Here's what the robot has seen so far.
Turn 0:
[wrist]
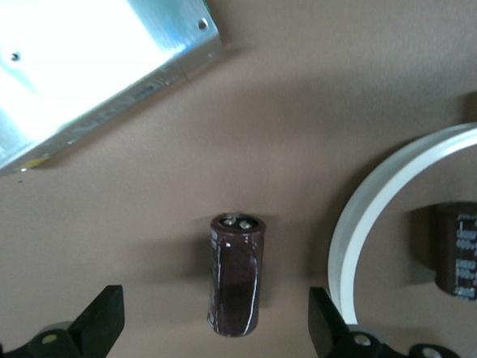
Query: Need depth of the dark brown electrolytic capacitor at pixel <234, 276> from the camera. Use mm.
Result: ~164 mm
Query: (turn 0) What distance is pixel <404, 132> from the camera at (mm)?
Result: ~173 mm
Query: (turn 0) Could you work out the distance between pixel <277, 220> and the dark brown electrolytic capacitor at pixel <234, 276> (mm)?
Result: ~42 mm
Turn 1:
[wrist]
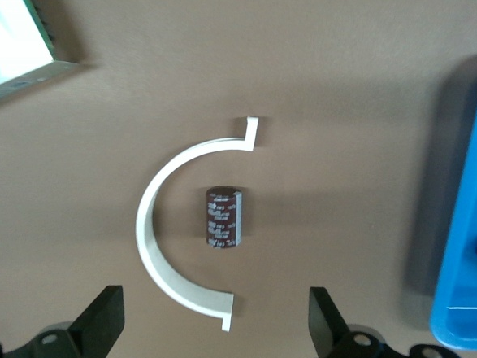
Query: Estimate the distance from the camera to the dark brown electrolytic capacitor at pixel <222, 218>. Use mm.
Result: ~256 mm
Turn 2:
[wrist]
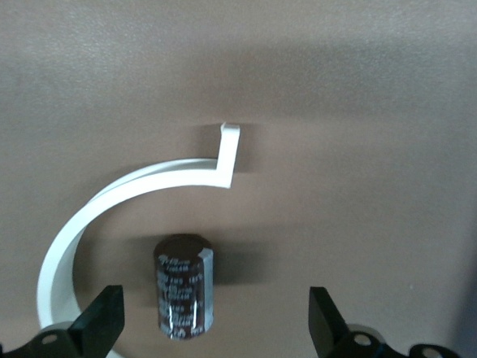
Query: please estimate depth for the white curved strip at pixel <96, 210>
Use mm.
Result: ~138 mm
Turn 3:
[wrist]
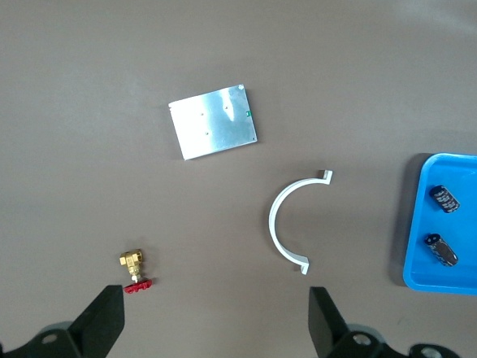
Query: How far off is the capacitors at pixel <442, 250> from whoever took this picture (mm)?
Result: ~587 mm
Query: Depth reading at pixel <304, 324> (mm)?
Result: ~629 mm
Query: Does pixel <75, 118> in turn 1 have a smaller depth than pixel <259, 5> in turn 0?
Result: no
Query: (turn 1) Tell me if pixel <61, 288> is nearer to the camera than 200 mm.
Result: no
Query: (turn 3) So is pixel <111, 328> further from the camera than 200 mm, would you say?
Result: no
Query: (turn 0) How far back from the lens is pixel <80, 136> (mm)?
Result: ~169 mm
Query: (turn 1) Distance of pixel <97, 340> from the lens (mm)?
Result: ~122 mm
